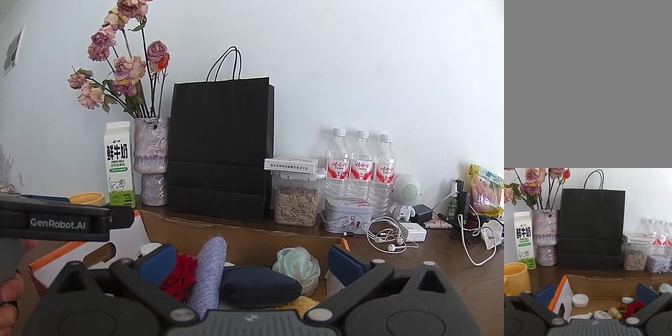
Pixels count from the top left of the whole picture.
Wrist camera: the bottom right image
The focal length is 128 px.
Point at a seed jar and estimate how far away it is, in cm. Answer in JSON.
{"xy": [635, 256], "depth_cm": 50.8}
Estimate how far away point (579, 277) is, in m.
0.309
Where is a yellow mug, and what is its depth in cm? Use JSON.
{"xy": [513, 278], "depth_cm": 26.6}
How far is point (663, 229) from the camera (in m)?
0.574
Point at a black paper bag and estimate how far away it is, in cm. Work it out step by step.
Location: (591, 229)
Edges: (559, 217), (623, 221)
Size in the image = sqrt((623 - 559)^2 + (221 - 217)^2) = 64 px
Actual size: about 24.7 cm
Distance = focal length * actual size / size in the image = 128 * 24.7 / 64 = 49.4 cm
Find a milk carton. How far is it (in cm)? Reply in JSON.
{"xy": [524, 241], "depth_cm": 43.2}
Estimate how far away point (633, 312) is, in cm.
18.0
